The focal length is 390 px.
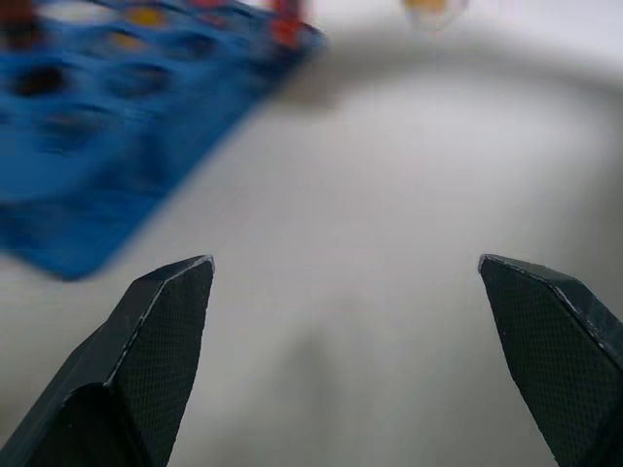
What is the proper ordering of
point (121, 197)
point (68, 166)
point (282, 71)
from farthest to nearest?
point (282, 71) → point (121, 197) → point (68, 166)

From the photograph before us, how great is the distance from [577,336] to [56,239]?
0.530ft

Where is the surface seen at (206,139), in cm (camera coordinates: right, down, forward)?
(-5.2, -4.7, 19.0)

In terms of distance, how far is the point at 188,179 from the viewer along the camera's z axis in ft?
0.600

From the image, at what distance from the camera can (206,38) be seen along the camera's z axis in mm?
191

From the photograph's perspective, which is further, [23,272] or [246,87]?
[246,87]

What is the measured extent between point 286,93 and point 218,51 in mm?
59

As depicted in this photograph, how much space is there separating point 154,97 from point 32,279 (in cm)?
8.4

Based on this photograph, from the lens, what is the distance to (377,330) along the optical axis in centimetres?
14.2

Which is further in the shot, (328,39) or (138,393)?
(328,39)

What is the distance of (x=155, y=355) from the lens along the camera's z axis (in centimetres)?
6.7

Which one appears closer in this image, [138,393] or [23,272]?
[138,393]

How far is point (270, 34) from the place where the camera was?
8.72 inches

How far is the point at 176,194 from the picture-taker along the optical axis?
176mm

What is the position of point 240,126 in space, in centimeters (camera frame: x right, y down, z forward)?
(-3.9, -5.9, 21.2)

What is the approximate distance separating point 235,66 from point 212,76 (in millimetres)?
21

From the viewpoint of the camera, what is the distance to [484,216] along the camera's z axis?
0.606 ft

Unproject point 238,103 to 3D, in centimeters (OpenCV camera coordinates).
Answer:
(-3.9, -7.1, 20.9)

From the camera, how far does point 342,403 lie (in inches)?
4.89

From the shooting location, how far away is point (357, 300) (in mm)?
149

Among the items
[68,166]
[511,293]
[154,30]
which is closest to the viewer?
[511,293]

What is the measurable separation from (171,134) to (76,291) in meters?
0.073

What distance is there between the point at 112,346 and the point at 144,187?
118 mm
